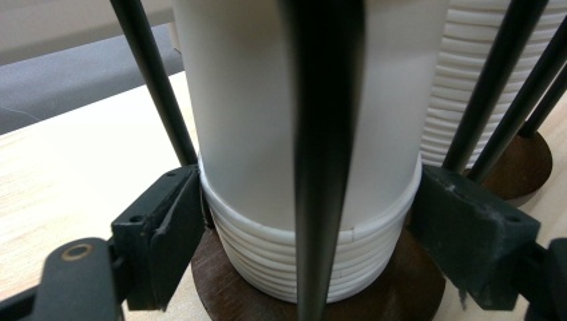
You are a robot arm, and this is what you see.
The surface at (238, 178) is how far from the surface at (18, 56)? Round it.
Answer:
Approximately 1.41 m.
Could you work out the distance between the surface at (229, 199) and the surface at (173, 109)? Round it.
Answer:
Approximately 0.03 m.
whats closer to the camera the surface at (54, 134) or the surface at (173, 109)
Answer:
The surface at (173, 109).
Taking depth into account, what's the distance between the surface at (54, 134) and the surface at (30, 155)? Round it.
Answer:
Approximately 0.02 m.
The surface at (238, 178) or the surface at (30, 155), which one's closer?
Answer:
The surface at (238, 178).
